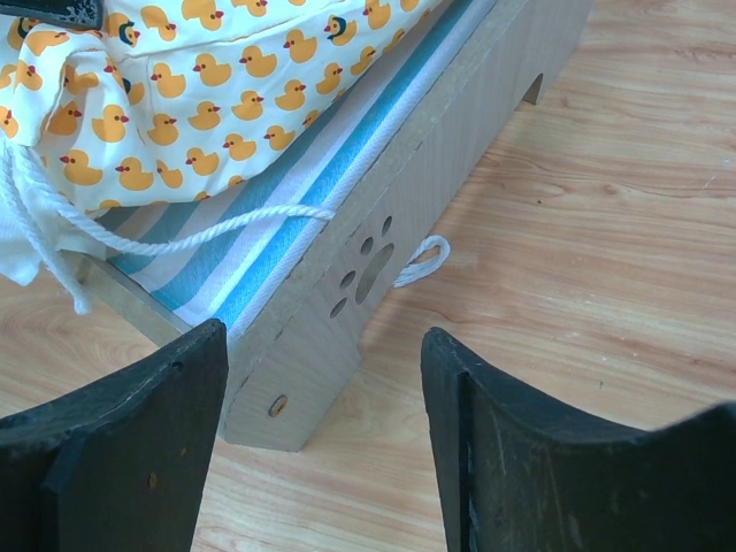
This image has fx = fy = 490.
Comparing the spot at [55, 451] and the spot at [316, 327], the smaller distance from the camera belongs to the spot at [55, 451].
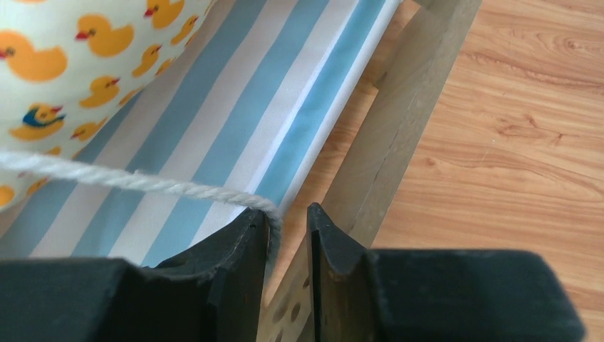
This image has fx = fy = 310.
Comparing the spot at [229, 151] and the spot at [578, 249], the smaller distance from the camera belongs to the spot at [229, 151].
